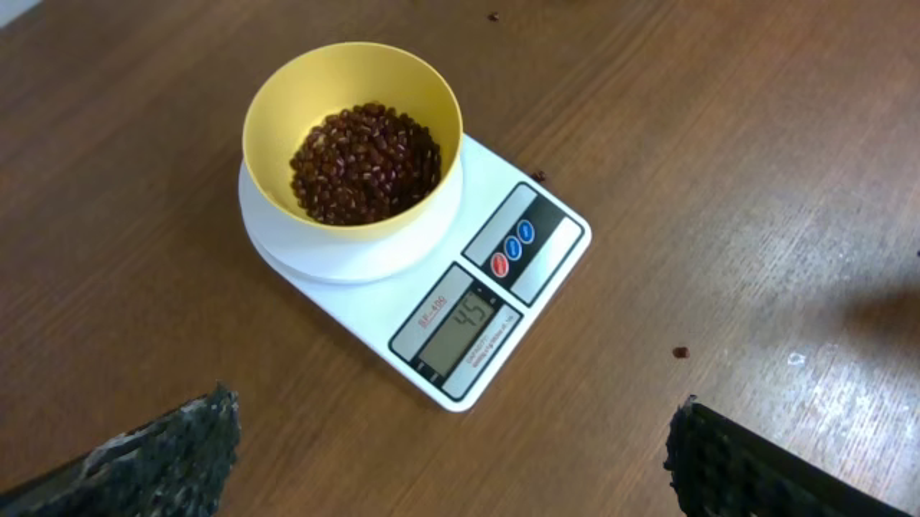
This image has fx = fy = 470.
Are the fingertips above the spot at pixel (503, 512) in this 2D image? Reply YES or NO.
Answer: YES.
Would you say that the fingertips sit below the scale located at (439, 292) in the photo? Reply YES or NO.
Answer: YES.
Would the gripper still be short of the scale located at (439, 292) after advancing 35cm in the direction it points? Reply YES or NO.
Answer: NO.
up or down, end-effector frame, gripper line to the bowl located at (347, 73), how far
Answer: 4.9cm up.
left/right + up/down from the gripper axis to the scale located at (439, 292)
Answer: 1.3cm left, 7.4cm down.
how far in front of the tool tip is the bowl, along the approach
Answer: Approximately 23.8cm.
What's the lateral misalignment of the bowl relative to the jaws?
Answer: 7.0cm left.
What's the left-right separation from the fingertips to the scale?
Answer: 1.3cm left.
